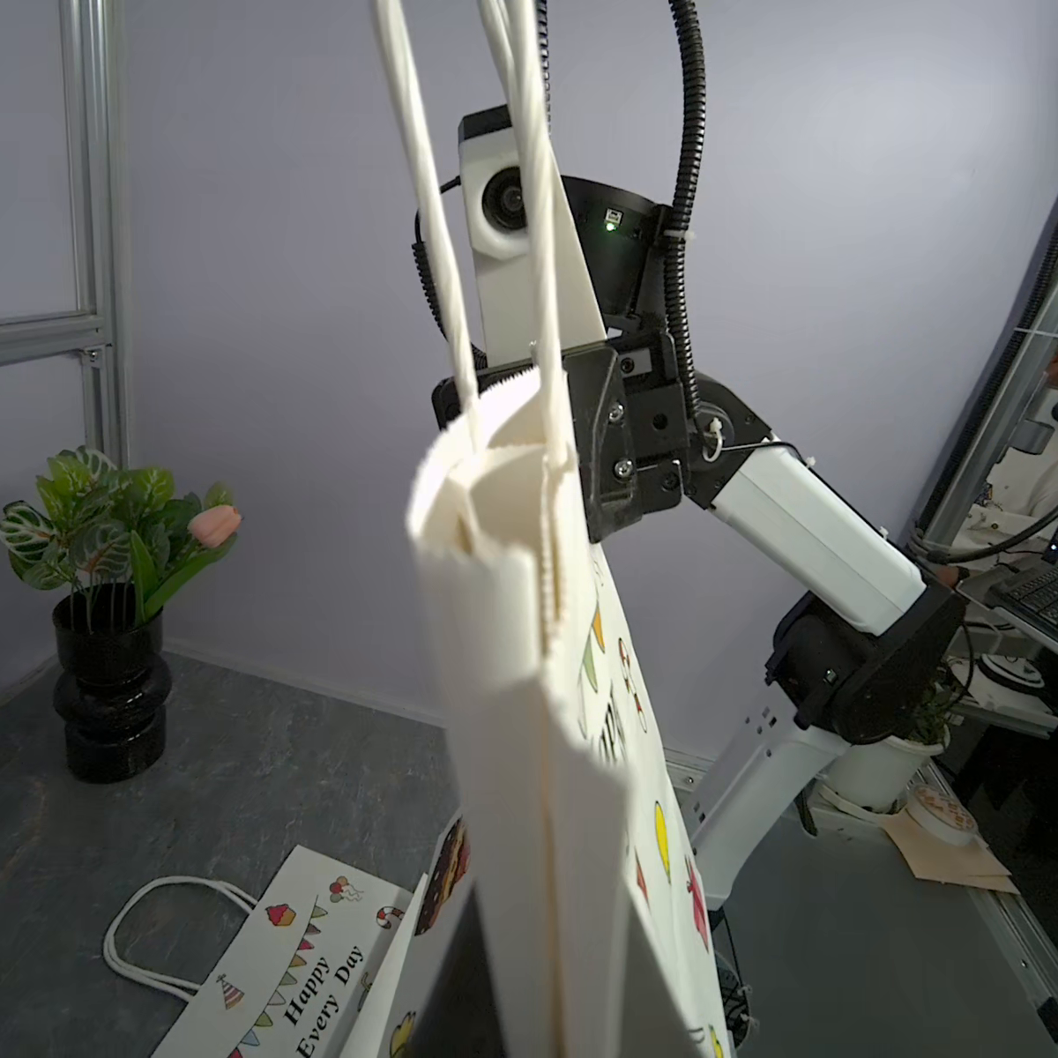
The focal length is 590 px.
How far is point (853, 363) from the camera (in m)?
0.659
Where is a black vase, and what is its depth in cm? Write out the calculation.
Pixel: (112, 685)
Opposite edges: (110, 585), (114, 781)
Span in pixels = √((114 − 110)² + (781 − 585)²) = 196 px
Physical span ≈ 19.9 cm
Distance from the camera = focal length × physical span / span in pixels = 590 × 19.9 / 196 = 59.9 cm
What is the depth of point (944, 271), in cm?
62.2
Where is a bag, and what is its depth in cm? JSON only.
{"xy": [277, 1001], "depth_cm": 49.5}
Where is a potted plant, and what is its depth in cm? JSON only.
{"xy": [118, 541], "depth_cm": 57.7}
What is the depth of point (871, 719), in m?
0.418
